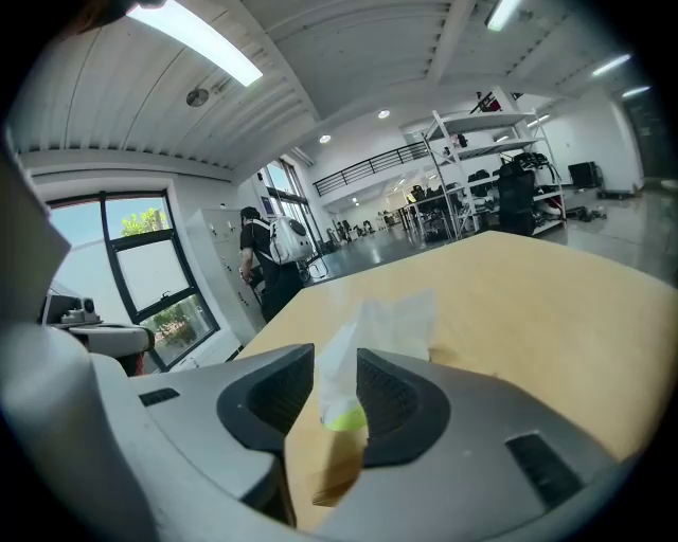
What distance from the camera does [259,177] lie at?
10.227 ft

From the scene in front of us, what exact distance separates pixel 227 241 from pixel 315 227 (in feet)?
10.245

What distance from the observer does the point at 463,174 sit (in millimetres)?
1367

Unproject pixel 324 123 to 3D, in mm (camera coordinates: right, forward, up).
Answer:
(-184, 1792, 2071)

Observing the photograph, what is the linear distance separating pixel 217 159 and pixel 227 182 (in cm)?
48.5

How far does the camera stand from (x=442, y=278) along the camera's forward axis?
405 mm

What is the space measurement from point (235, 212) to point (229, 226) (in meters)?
0.274

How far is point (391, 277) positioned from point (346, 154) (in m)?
5.338

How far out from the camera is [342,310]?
18.65 inches

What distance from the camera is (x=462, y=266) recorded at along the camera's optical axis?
0.415m

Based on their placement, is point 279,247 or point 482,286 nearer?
point 482,286

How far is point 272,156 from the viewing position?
2120 millimetres

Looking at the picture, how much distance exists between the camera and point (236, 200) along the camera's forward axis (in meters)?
2.434

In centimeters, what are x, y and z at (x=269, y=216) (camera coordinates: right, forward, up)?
(-147.7, 322.8, 115.6)

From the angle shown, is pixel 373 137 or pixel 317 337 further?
pixel 373 137

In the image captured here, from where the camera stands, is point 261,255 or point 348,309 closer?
point 348,309

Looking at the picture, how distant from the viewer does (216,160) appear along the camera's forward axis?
184.6cm
